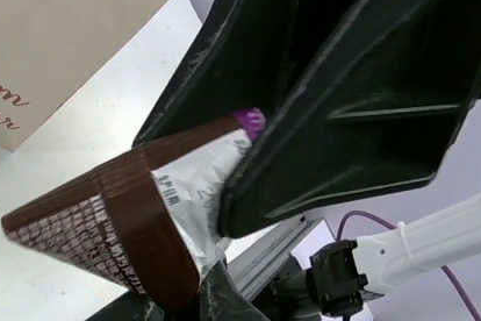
How far in the gripper's pointing direction does the cream paper carrier bag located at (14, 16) lie beyond the fingertips? (Unit: centimeters) Answer: Measured along the approach axis, the fingertips are short of the cream paper carrier bag by 20.3cm.
Would the gripper have to move left or right to meet the cream paper carrier bag? Answer: For alignment with the cream paper carrier bag, the direction of travel is left.
